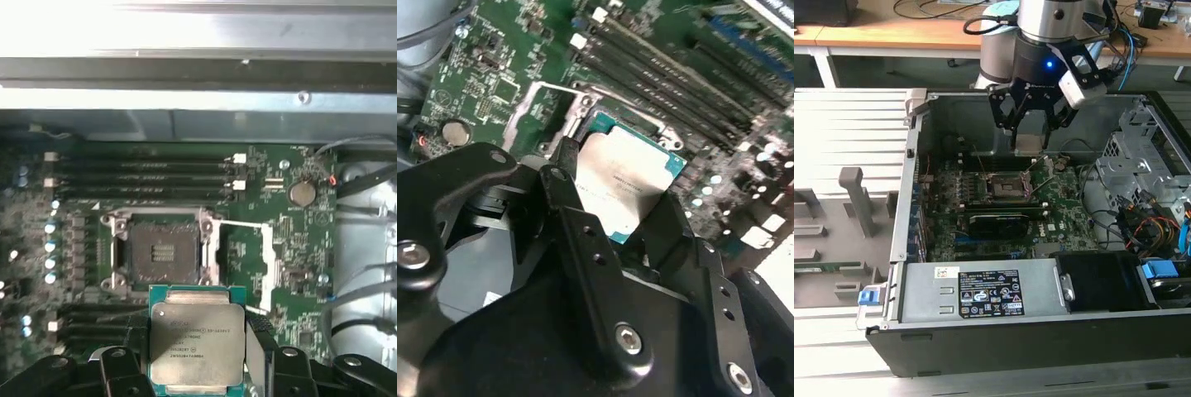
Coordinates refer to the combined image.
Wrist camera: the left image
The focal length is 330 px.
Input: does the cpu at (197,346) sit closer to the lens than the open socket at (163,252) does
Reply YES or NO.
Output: YES
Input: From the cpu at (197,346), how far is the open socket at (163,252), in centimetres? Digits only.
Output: 13.1
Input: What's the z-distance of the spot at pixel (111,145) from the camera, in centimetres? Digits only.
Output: 26.9
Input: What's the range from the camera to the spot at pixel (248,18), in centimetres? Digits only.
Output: 29.4
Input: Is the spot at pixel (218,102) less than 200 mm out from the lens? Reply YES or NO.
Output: YES
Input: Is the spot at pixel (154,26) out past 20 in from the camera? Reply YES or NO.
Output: NO
